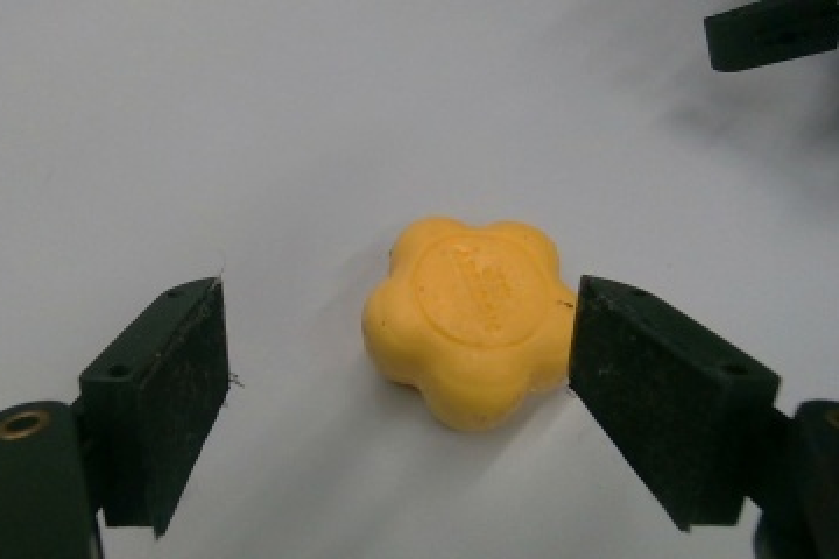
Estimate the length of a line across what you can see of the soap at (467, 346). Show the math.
Physical size ≈ 6.0 cm
Edge pixels: (462, 429), (475, 227)
Size in the image = √((475 − 462)² + (429 − 227)²) = 202 px
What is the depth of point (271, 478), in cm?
15.0
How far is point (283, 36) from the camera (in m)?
0.27
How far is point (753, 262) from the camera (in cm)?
18.9
